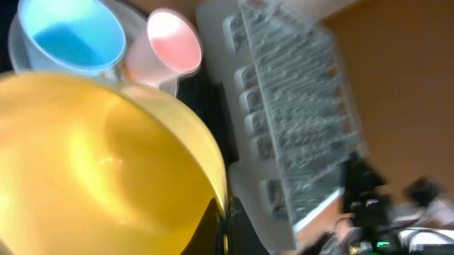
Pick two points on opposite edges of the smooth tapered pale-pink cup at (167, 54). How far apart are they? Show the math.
True span: about 7.8 cm
Endpoints: (138, 36), (195, 71)
Span in the image = sqrt((195 - 138)^2 + (71 - 36)^2) = 67 px
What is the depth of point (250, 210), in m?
0.39
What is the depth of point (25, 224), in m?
0.11
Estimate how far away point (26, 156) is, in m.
0.11
